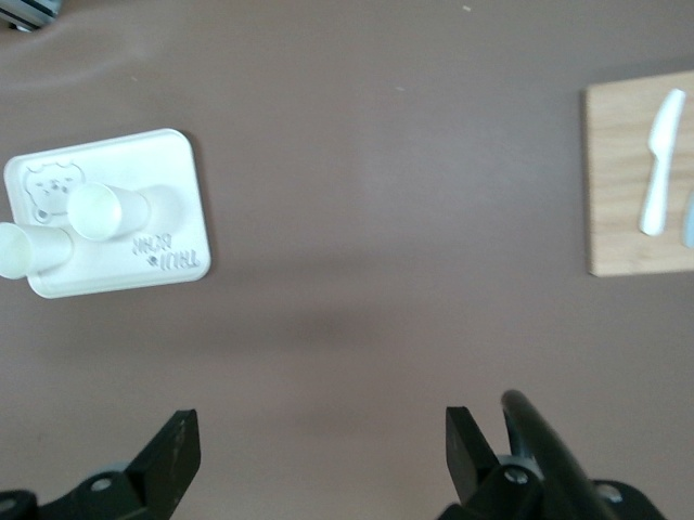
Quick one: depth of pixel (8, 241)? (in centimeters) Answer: The picture puts pixel (8, 241) at a depth of 58.2 cm.
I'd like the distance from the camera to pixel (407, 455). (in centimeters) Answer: Seen from the camera, pixel (407, 455) lies at a depth of 61.7 cm.
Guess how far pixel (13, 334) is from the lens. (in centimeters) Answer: Looking through the camera, pixel (13, 334) is about 68.6 cm away.
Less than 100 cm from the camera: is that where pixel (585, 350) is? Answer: Yes.
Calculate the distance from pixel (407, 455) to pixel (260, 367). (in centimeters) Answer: The vector from pixel (407, 455) to pixel (260, 367) has a length of 25.3 cm.
